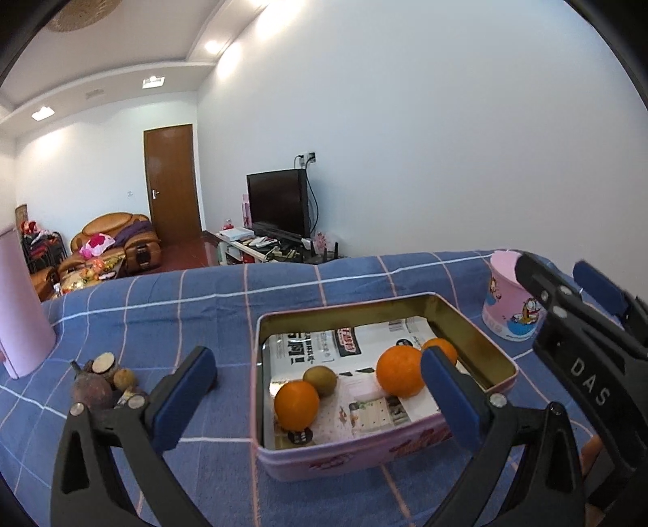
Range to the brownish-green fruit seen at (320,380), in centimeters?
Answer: ~18.8cm.
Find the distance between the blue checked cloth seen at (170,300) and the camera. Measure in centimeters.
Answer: ~27.6cm.
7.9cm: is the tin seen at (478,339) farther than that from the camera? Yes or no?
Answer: Yes.
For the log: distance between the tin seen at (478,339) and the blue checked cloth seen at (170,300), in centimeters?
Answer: ~34.9cm.
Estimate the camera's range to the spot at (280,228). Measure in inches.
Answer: ~69.6in.
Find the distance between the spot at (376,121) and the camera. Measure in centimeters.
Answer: ~107.7cm.
